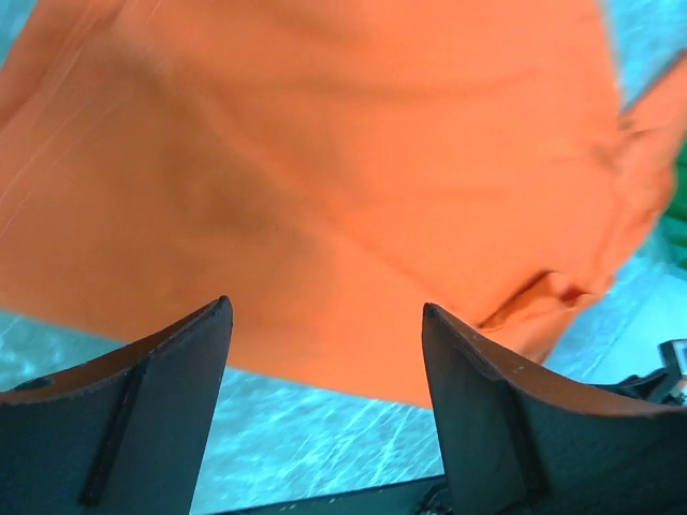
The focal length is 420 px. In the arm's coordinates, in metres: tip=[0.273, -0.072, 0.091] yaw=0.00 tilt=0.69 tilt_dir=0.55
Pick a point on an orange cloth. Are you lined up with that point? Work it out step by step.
Orange cloth: pixel (337, 165)
Going straight down, the gripper lands at: (232, 221)
Gap right in the picture ≈ 0.063 m
Gap up in the picture ≈ 0.017 m
Picture right, in the arm's axes = (cos(yaw), sin(yaw)) = (cos(0.00), sin(0.00)) = (1.000, 0.000)
Picture up, in the arm's axes = (-sin(yaw), cos(yaw)) = (0.000, 1.000)
Move = gap right · picture right + gap up · picture up = 0.063 · (1.000, 0.000) + 0.017 · (0.000, 1.000) = (0.063, 0.017) m
New position = tip + move = (0.273, -0.072) + (0.063, 0.017) = (0.336, -0.055) m
Distance to move = √(0.063² + 0.017²) = 0.065 m
Lined up (within 0.02 m)? 0.065 ≥ 0.02, so no
